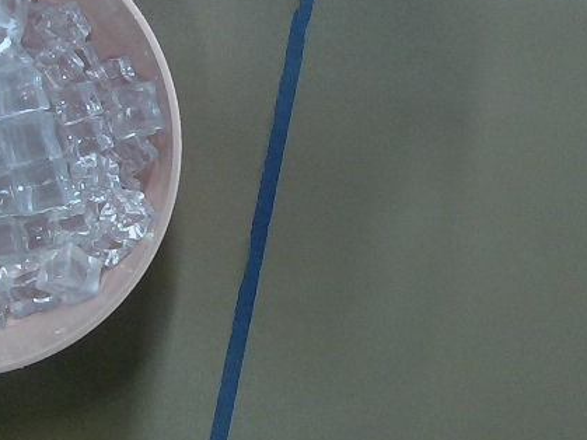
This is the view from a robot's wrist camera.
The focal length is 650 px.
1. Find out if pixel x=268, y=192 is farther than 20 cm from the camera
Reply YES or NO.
YES.
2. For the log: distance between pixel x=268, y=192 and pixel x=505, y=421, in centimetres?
18.9 cm.
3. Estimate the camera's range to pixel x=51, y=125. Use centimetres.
30.9 cm.
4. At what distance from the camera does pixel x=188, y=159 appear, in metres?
0.370 m.
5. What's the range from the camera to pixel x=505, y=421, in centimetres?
38.8 cm.
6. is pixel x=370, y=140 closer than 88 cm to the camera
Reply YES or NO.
YES.
